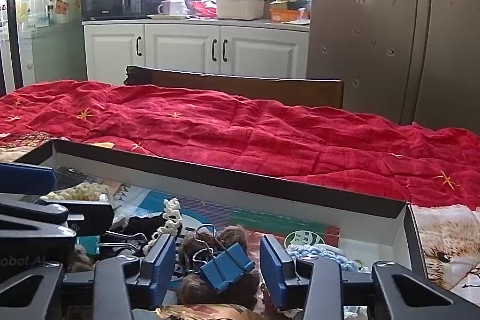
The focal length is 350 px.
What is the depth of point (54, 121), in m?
0.46
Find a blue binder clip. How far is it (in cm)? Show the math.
Position in the image: (225, 267)
Endpoints: (217, 255), (236, 282)
Apparent size = sqrt((236 - 217)**2 + (282 - 255)**2) = 33 px
True size ~ 1.7 cm
Depth = focal length * true size / apparent size = 350 * 1.7 / 33 = 18.0 cm
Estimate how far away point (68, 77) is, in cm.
213.7
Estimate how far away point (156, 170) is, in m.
0.29
